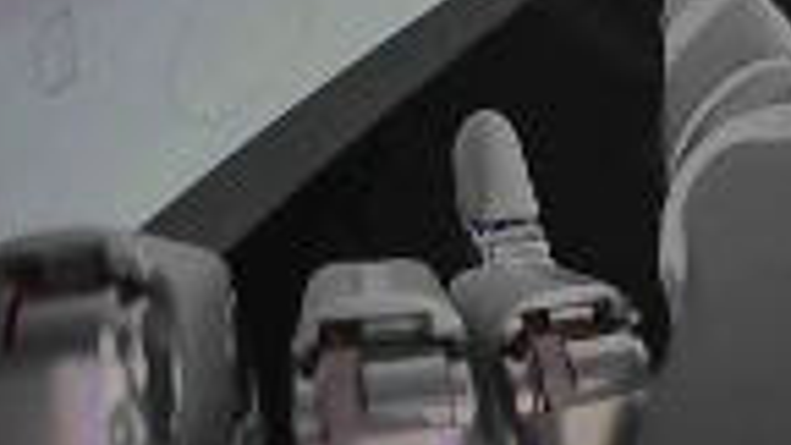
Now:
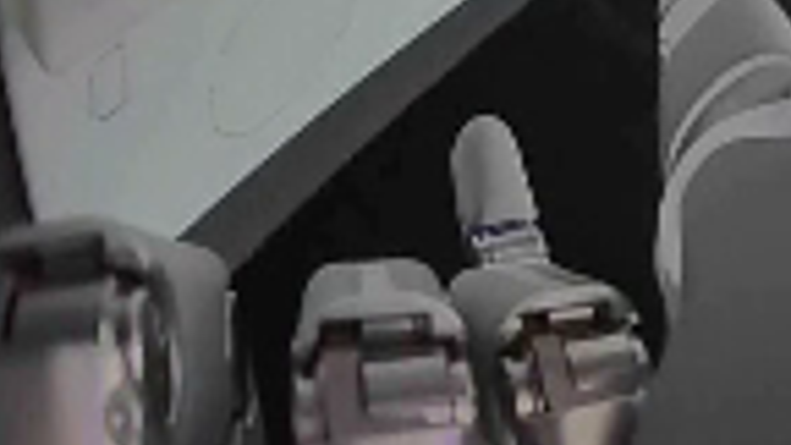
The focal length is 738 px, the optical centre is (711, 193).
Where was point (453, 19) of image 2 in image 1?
[434, 20]
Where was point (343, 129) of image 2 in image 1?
[318, 128]
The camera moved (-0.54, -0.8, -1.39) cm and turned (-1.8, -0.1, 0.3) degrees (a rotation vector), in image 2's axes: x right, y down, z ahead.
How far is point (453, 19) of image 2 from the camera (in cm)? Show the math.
In image 1: (434, 20)
Lens distortion: too large to triangulate
Depth by eye ~ 35.8 cm
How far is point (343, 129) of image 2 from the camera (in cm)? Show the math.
In image 1: (318, 128)
Lens distortion: too large to triangulate
Depth by eye ~ 31.3 cm
